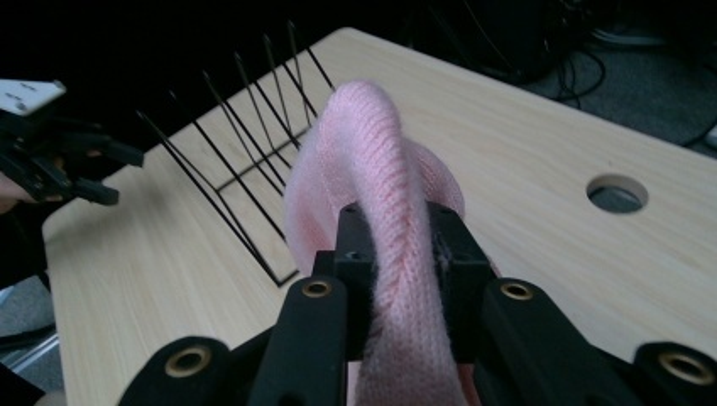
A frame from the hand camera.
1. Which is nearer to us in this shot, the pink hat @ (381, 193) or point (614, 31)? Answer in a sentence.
The pink hat @ (381, 193) is in front.
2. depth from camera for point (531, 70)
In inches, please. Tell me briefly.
Close to 55.1 in.
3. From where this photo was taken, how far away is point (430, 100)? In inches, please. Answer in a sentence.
I'd say 19.2 in.
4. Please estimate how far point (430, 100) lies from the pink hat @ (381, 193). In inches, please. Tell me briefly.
Approximately 17.1 in.
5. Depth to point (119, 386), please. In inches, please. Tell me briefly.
Maybe 13.8 in.
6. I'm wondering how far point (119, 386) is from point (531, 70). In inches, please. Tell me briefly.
About 60.7 in, straight-line.
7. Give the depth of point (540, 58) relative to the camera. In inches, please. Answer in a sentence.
I'd say 54.7 in.
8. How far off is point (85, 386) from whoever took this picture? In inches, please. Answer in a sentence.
Point (85, 386) sits about 14.1 in away.
